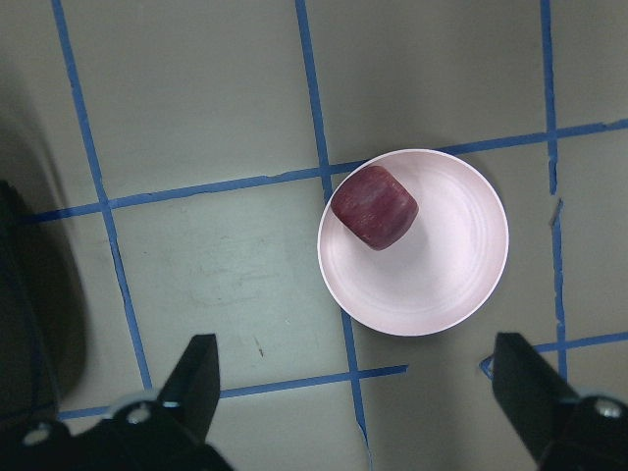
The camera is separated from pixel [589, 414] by 9.7 centimeters.
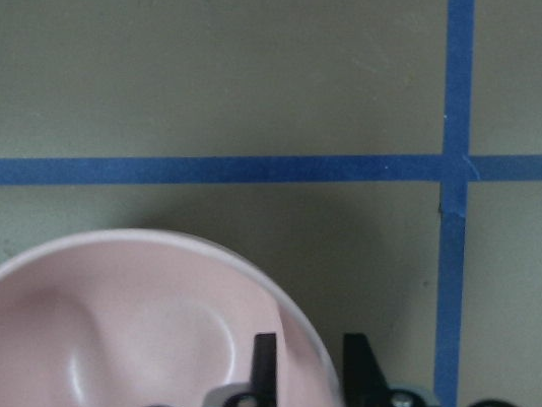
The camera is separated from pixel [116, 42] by 17.1 centimeters.
